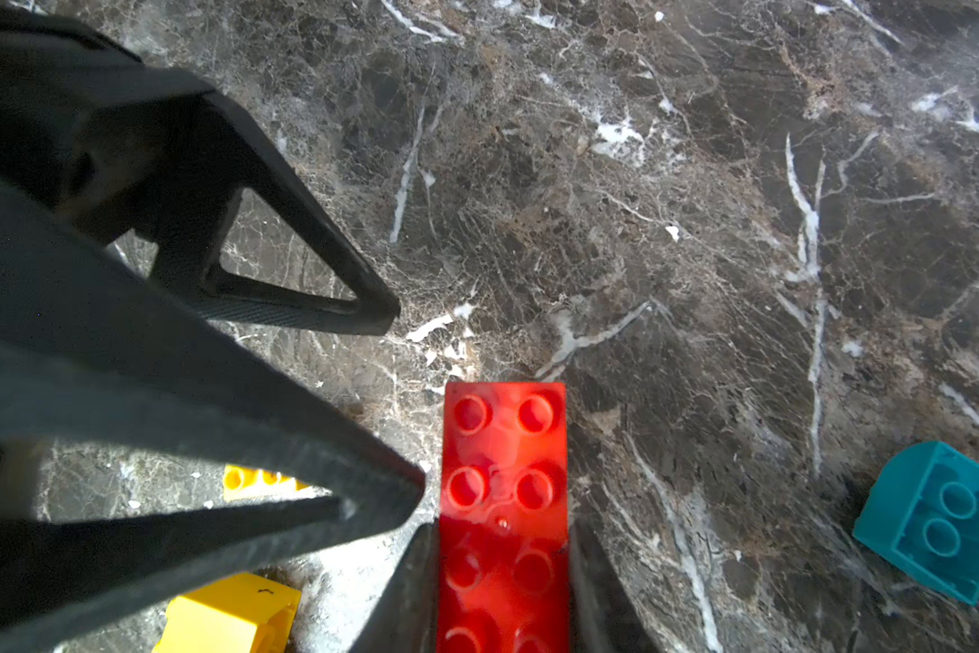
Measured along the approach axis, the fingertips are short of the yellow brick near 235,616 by 2.5 centimeters.
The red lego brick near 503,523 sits 1.1 centimeters from the gripper's fingertips.
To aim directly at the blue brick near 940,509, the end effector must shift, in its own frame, down.
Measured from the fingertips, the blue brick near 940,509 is 19.0 centimeters away.
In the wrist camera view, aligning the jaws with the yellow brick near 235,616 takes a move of 10.8 centimeters left and 8.0 centimeters down.
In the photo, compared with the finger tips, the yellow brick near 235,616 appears lower.
